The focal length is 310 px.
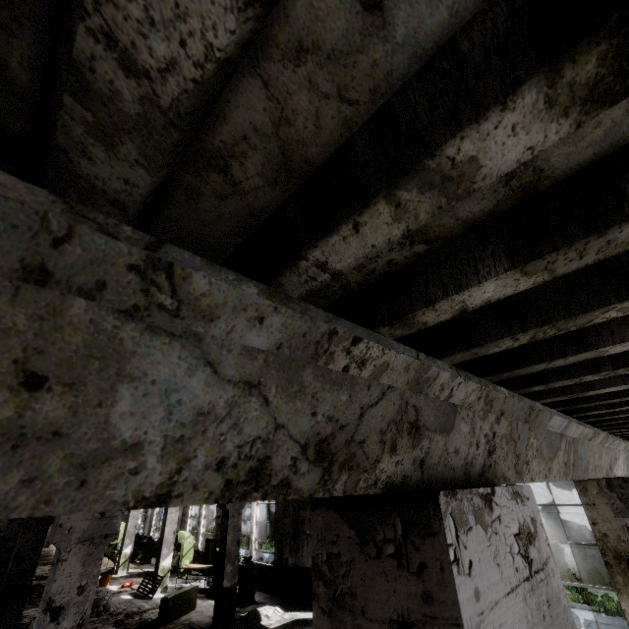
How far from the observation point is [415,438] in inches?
41.4

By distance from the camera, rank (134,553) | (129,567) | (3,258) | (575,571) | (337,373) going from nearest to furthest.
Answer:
1. (3,258)
2. (337,373)
3. (575,571)
4. (129,567)
5. (134,553)

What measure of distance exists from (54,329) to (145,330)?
12 cm

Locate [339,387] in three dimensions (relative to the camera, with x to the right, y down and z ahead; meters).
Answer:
(0.07, 0.19, 0.83)

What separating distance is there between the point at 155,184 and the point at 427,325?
1017 millimetres

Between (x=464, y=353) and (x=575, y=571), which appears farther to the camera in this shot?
(x=575, y=571)

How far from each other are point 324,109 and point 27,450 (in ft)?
2.60

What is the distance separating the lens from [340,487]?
83cm

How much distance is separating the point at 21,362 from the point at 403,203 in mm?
728

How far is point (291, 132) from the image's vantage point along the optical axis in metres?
0.71

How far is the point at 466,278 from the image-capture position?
1.02 metres

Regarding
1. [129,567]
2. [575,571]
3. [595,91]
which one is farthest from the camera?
[129,567]

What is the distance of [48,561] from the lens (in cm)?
2256

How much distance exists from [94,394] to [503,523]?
1312 millimetres

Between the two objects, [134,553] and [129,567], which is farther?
[134,553]

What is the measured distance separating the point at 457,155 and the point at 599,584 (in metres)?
20.8

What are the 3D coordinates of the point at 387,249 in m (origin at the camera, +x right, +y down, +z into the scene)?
(0.25, -0.22, 1.08)

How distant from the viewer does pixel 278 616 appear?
11.1 m

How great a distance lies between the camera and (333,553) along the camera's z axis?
1.08 m

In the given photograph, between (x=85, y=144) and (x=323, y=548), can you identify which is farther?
(x=323, y=548)

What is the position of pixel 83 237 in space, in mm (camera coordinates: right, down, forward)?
(-335, -112, 455)

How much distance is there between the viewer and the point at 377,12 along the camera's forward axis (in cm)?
54

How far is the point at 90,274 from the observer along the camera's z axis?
1.57 ft
